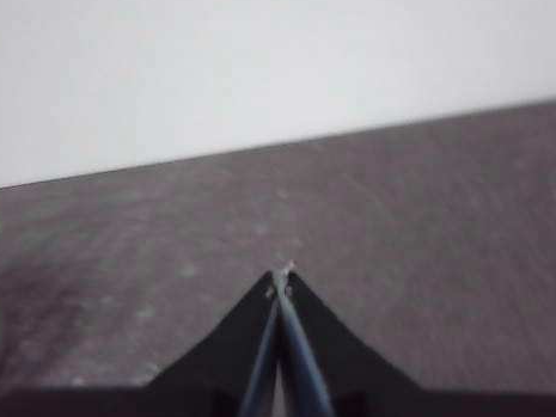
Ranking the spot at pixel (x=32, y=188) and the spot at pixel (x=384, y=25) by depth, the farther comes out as the spot at pixel (x=32, y=188).
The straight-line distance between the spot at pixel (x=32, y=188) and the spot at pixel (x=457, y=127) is 25 in.
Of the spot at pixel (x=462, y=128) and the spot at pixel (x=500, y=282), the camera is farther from the spot at pixel (x=462, y=128).
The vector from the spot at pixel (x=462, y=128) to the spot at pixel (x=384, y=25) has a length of 7 in.
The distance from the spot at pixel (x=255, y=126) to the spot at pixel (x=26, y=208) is 13 in.
